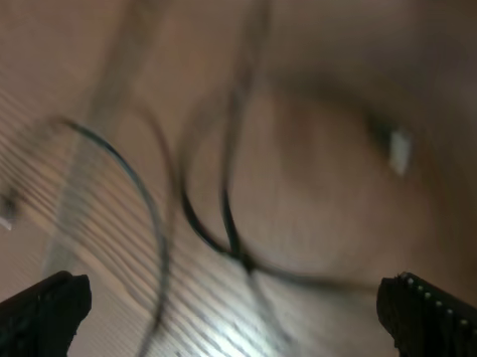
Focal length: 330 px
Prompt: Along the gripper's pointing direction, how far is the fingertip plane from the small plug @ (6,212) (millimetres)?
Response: 171 mm more.

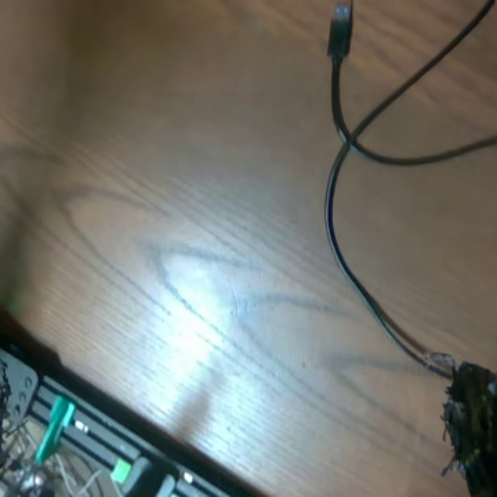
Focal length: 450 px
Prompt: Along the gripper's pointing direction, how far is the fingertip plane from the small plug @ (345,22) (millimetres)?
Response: 320 mm more.

